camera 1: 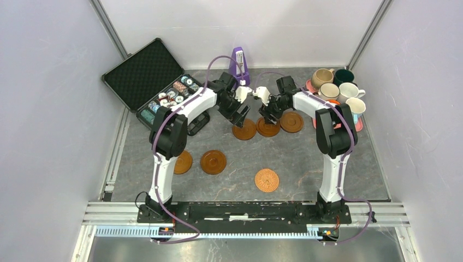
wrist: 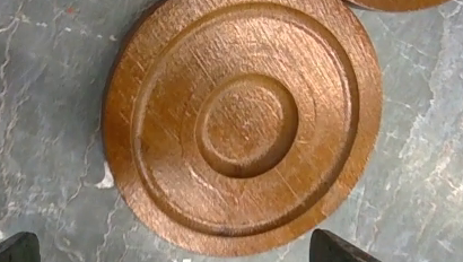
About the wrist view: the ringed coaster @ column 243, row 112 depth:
19.0 centimeters
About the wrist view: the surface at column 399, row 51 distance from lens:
21.0 centimeters
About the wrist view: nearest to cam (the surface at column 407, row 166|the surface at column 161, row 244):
the surface at column 161, row 244
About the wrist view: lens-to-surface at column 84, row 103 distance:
17.2 centimeters
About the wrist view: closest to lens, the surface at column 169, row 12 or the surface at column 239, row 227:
the surface at column 169, row 12
